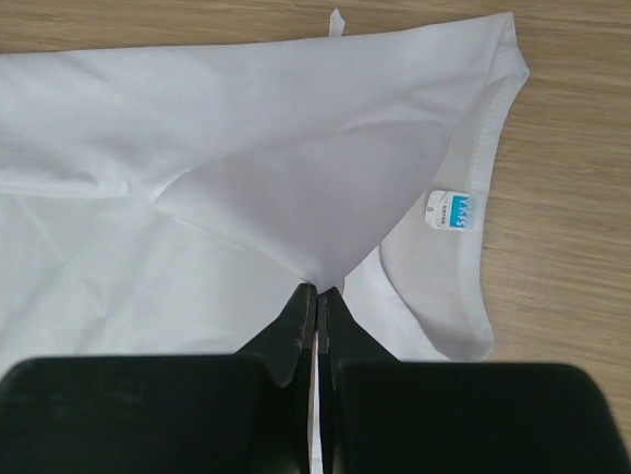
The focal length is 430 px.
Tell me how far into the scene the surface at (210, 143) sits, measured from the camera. About 30.5 centimetres
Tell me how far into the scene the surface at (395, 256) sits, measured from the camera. About 29.8 centimetres
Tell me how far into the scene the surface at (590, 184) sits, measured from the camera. About 25.9 centimetres
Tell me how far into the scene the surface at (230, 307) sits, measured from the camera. About 33.8 centimetres
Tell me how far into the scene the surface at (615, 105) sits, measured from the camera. About 24.9 centimetres
